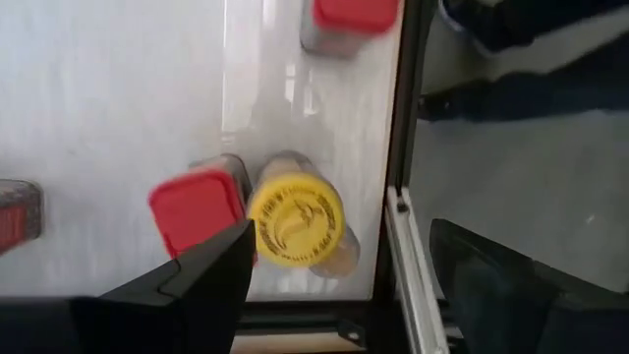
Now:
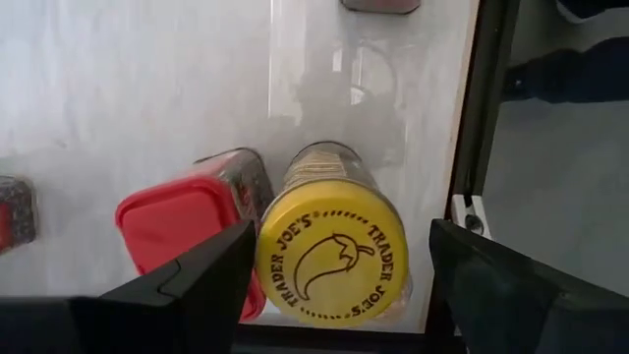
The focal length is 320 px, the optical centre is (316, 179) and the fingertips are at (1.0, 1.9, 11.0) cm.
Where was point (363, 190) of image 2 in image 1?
[312, 177]
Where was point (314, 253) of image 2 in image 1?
[286, 217]
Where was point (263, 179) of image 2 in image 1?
[245, 176]
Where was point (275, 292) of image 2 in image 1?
[264, 246]
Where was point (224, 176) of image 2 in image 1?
[227, 170]
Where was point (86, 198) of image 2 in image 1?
[90, 198]
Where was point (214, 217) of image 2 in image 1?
[224, 198]
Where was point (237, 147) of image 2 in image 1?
[221, 154]
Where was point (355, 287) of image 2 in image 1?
[313, 236]
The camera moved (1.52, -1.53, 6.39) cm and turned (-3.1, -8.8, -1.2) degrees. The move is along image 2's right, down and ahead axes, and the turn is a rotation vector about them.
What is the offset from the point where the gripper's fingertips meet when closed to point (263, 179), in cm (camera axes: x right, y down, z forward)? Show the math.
In image 1: (245, 176)
Lens distortion: small
Corrected for the turn = (245, 176) rotated by (3.1, 8.8, 1.2) degrees = (295, 158)
Disparity in x = 295 − 263 = 32 px
Pixels from centre = 295 − 316 = -21 px
Depth = (focal length × move right − pixels from centre × move ahead) ÷ disparity = (320 × 1.52 − (-21) × 6.39) ÷ 32 = (486.4 − (-134.19)) ÷ 32 = 620.59 ÷ 32 = 19.4 cm
Right of the camera = (x − centre x) × depth ÷ focal length = (263 − 316) × 19.4 ÷ 320 = -3.2 cm
Down from the camera = (y − centre y) × depth ÷ focal length = (179 − 179) × 19.4 ÷ 320 = 0.0 cm
From the fingertips = (right, down, depth) − fingertips = (-3.2, 0.0, 19.4) − (1.0, 1.9, 11.0) = (-4.2, -1.9, 8.4) cm
If I closed now, would that point be between the fingertips? no
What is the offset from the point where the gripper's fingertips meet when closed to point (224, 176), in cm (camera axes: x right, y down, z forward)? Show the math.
In image 1: (227, 170)
Lens distortion: small
Corrected for the turn = (227, 170) rotated by (3.1, 8.8, 1.2) degrees = (278, 152)
Disparity in x = 278 − 224 = 54 px
Pixels from centre = 278 − 316 = -38 px
Depth = (focal length × move right − pixels from centre × move ahead) ÷ disparity = (320 × 1.52 − (-38) × 6.39) ÷ 54 = (486.4 − (-242.82)) ÷ 54 = 729.22 ÷ 54 = 13.5 cm
Right of the camera = (x − centre x) × depth ÷ focal length = (224 − 316) × 13.5 ÷ 320 = -3.9 cm
Down from the camera = (y − centre y) × depth ÷ focal length = (176 − 179) × 13.5 ÷ 320 = -0.1 cm
From the fingertips = (right, down, depth) − fingertips = (-3.9, -0.1, 13.5) − (1.0, 1.9, 11.0) = (-4.9, -2.0, 2.5) cm
If I closed now, would that point be between the fingertips? no
